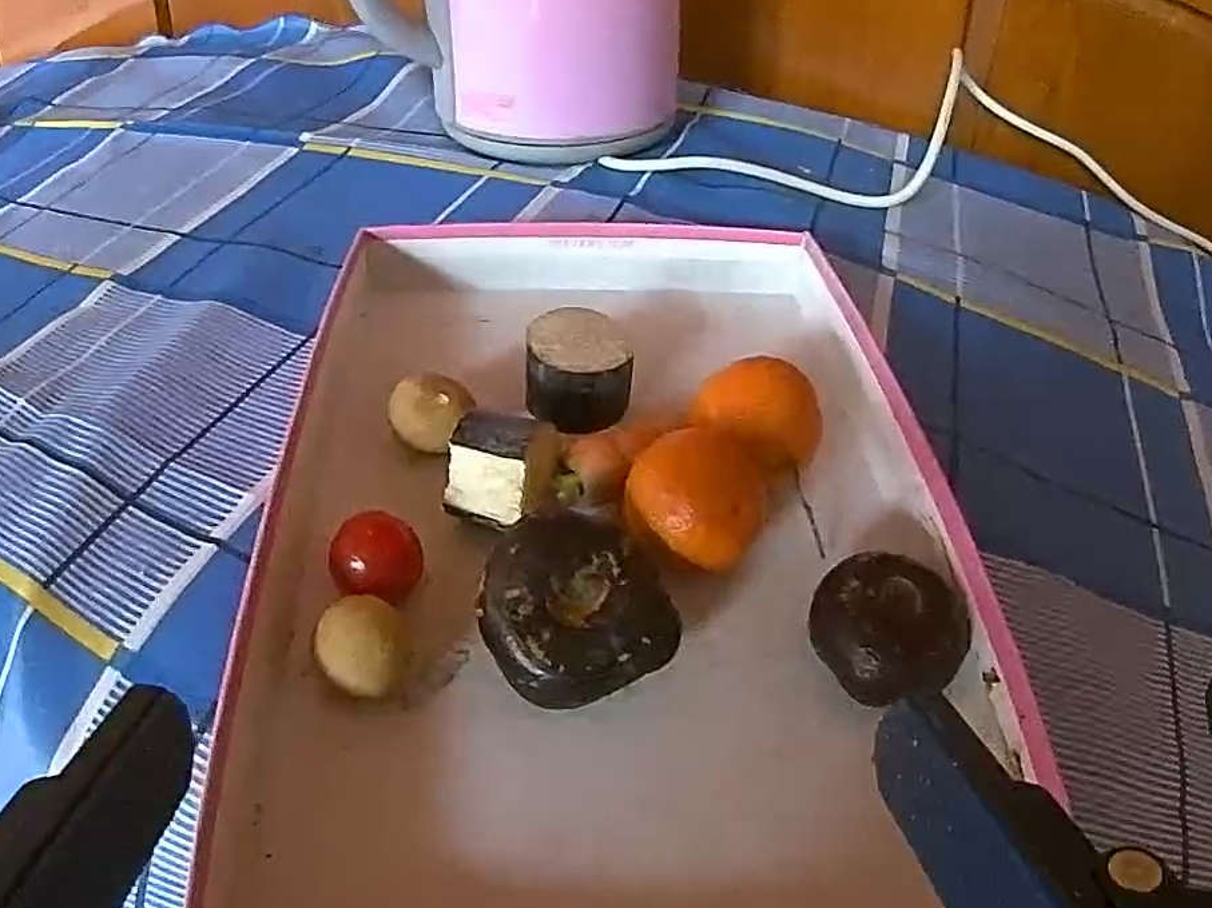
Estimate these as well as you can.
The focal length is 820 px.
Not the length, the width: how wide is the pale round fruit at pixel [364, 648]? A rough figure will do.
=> Just about 0.02 m.
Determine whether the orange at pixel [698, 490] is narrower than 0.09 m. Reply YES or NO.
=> YES
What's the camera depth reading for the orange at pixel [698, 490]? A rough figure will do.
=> It's roughly 0.21 m from the lens.
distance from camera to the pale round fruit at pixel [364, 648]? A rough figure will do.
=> Looks like 0.19 m.
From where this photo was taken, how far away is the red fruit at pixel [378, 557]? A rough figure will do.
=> It's about 0.21 m away.
